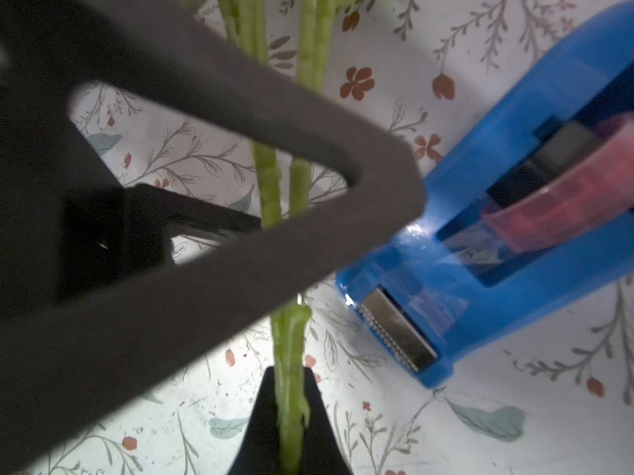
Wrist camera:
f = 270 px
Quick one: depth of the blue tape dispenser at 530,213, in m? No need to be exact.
I'd say 0.08 meters.
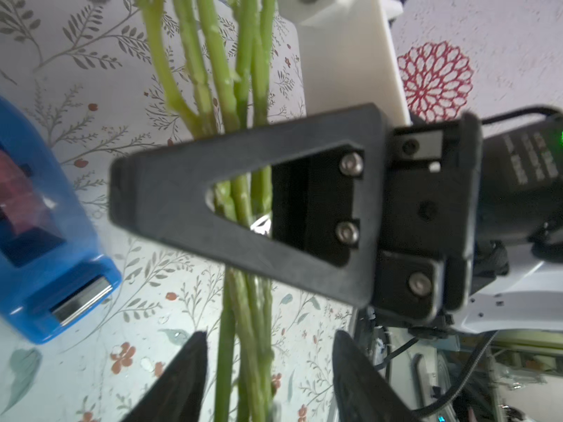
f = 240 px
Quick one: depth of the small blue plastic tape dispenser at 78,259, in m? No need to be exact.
I'd say 0.14 meters.
